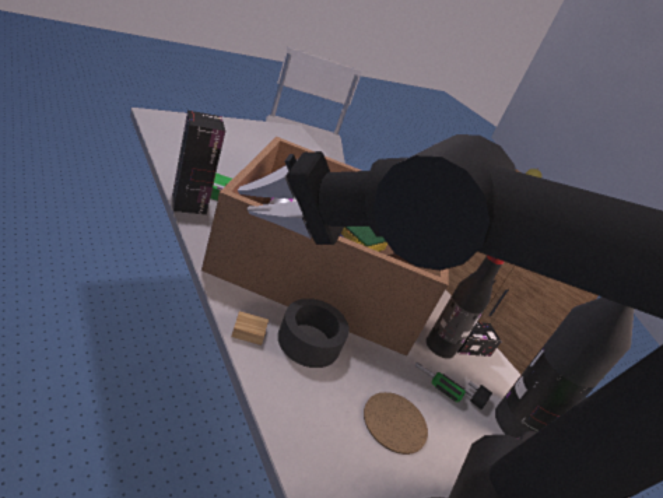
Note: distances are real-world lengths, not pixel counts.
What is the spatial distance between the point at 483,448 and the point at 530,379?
9.84 inches

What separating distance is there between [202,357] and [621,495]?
1.621m

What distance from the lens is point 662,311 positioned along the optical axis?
1.211 feet

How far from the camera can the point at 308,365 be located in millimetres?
796

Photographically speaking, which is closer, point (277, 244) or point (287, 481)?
point (287, 481)

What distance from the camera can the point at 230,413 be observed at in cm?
172.1

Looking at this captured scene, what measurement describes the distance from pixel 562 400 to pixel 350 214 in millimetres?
485

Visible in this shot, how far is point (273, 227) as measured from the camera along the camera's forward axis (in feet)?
2.679

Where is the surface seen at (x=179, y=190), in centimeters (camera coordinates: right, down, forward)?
(-30.4, -11.7, 98.5)

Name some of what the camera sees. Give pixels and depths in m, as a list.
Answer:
- bottle (567, 365): 0.724 m
- block (249, 328): 0.795 m
- coaster (395, 423): 0.762 m
- box (197, 162): 0.957 m

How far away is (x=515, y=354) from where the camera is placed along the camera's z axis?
6.712 feet

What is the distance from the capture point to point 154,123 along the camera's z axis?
129.3 cm

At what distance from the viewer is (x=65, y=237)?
2132mm

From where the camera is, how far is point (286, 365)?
0.786 m

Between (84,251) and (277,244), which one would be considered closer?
(277,244)

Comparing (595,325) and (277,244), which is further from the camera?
(277,244)

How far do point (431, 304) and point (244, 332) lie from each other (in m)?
0.308

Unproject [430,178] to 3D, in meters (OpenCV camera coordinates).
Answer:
(0.083, -0.060, 0.415)
